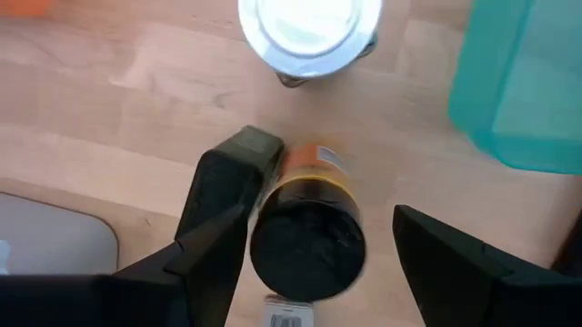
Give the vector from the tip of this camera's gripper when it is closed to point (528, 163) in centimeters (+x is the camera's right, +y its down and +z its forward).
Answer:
(10.2, -1.9, 2.9)

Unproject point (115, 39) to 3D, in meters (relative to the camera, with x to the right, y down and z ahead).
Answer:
(-0.122, -0.086, 0.200)

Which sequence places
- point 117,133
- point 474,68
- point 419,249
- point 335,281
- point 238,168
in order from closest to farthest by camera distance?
point 419,249 < point 335,281 < point 238,168 < point 474,68 < point 117,133

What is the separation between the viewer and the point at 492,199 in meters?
0.208

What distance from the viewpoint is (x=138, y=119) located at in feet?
0.705

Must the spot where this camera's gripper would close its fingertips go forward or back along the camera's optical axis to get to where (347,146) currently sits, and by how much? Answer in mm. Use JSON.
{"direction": "forward", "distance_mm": 98}

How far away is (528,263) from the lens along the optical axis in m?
0.064

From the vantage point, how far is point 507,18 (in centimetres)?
13.2

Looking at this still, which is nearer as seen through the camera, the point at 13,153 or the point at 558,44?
the point at 558,44

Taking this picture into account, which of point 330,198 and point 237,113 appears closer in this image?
point 330,198

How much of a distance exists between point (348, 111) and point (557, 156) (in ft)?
0.397

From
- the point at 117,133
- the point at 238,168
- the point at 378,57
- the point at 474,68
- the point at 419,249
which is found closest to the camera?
the point at 419,249

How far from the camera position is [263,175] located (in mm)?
138

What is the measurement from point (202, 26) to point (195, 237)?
16.4 cm

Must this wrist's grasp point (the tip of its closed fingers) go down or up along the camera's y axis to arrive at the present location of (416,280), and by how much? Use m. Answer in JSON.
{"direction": "down", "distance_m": 0.017}

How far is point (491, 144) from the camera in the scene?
0.453 ft

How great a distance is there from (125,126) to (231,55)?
9.7cm

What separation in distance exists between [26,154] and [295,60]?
0.834ft

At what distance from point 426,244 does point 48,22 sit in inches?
10.49

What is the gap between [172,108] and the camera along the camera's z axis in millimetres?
211

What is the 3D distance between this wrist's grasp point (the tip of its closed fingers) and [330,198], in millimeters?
7

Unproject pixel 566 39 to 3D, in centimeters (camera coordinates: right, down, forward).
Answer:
(16.6, -7.6, 17.7)

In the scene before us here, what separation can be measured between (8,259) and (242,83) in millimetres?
177

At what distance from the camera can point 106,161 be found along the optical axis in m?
0.227

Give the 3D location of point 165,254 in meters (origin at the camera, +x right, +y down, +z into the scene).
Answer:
(-0.029, 0.021, 0.067)

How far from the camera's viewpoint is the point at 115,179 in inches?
9.08

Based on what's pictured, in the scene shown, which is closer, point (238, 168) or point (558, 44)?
point (238, 168)
